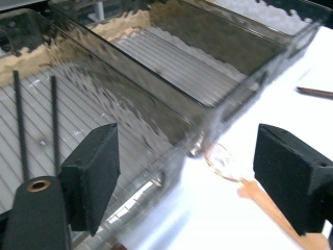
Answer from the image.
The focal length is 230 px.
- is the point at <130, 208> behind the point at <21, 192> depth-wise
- Yes
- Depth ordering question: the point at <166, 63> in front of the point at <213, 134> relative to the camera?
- No
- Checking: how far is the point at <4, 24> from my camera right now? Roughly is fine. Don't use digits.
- Two hundred fifty-seven millimetres
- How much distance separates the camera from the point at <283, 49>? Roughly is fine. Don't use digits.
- Two hundred fifty millimetres
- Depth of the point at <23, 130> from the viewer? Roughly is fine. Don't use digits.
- Two hundred forty millimetres
